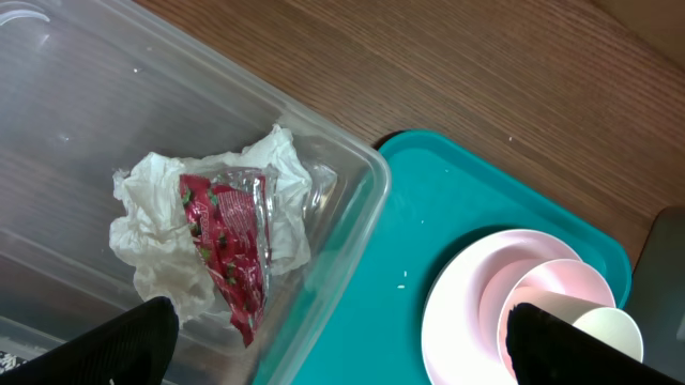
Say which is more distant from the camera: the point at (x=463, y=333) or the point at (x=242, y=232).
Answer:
The point at (x=463, y=333)
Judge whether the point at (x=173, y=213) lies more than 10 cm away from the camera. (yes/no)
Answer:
Yes
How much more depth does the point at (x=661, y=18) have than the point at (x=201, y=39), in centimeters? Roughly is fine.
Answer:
About 4 cm
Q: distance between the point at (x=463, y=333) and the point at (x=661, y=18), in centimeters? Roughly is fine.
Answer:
About 35 cm
